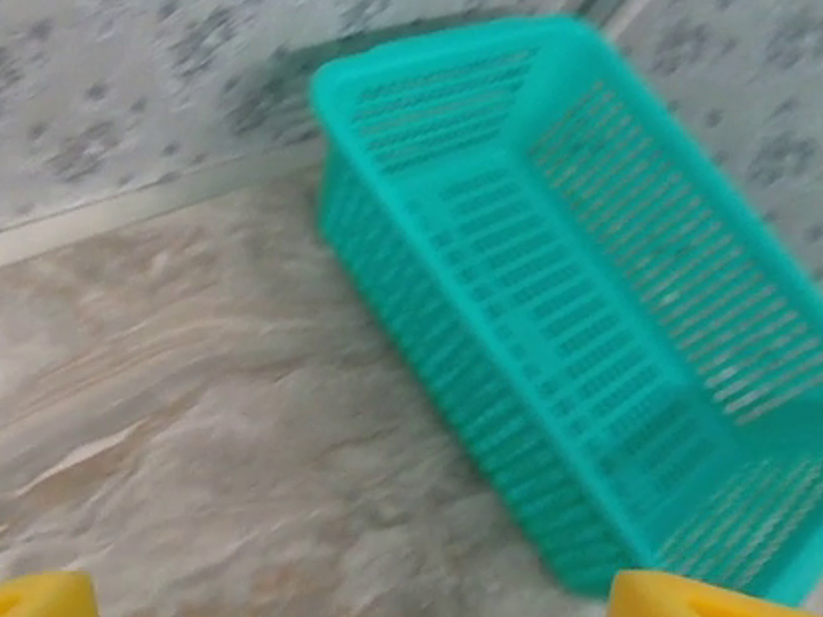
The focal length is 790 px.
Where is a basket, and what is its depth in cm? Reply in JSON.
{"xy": [657, 389], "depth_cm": 54.6}
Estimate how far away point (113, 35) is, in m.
0.360
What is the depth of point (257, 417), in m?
0.423
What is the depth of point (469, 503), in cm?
44.7
